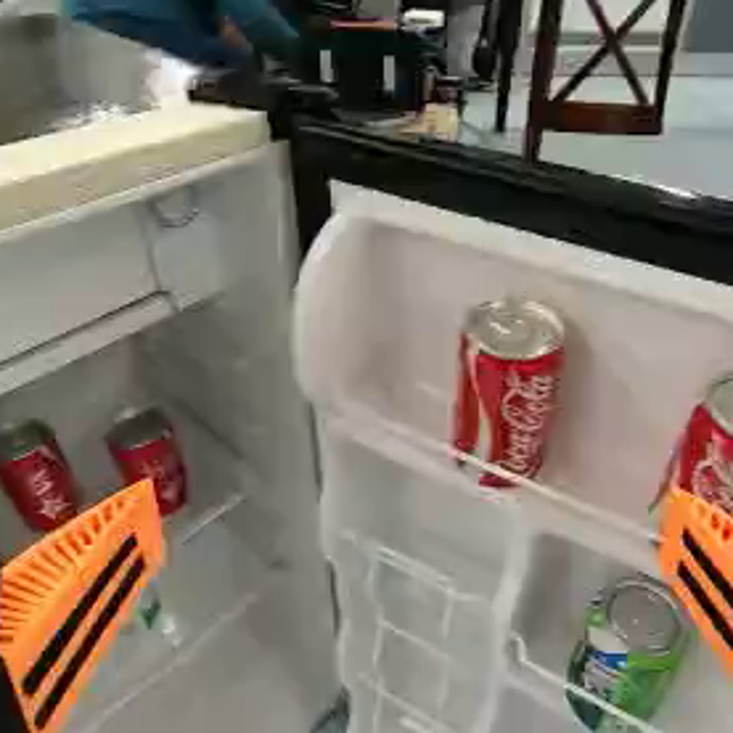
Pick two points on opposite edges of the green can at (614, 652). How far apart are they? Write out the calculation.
Physical size ≈ 5.8 cm
Edge pixels: (582, 641), (674, 673)
Size in pixels = √((674 − 582)² + (673 − 641)²) = 97 px
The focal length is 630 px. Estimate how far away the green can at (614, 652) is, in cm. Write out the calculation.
Distance from the camera = focal length × physical size ÷ size in pixels = 630 × 5.8 ÷ 97 = 37.7 cm
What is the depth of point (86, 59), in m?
0.464
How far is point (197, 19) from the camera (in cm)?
166.8
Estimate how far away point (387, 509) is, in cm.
47.8
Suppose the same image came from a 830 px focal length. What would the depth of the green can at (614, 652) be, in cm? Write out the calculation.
Distance from the camera = focal length × physical size ÷ size in pixels = 830 × 5.8 ÷ 97 = 49.6 cm
